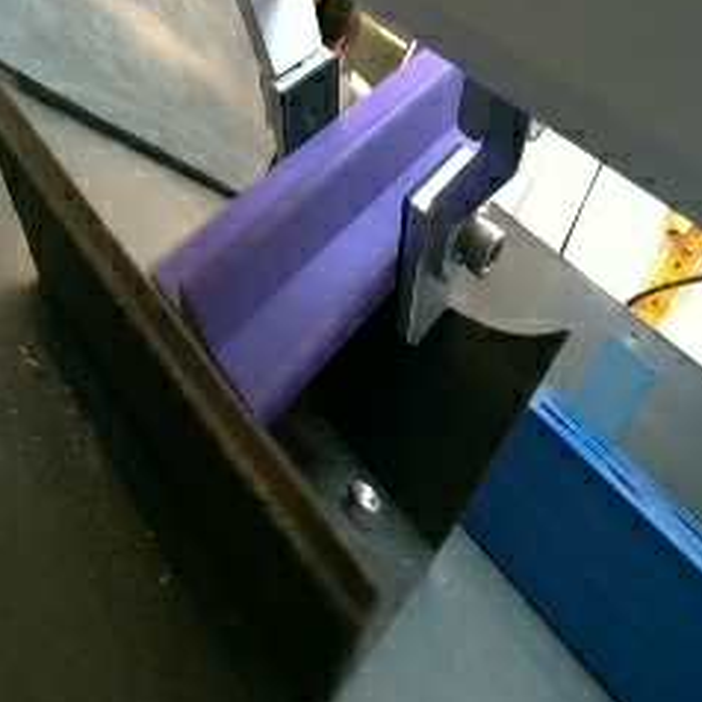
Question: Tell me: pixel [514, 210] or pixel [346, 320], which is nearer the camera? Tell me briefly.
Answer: Closer: pixel [346, 320]

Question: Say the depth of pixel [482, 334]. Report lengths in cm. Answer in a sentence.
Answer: I'd estimate 14.8 cm.

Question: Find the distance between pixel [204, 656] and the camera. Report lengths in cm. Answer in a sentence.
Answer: I'd say 8.4 cm.

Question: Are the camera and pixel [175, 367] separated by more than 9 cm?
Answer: No.

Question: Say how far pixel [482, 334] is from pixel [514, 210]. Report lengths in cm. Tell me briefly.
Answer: roughly 58.3 cm

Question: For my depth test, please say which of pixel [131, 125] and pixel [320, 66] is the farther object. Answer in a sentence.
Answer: Pixel [131, 125] sits farther back.

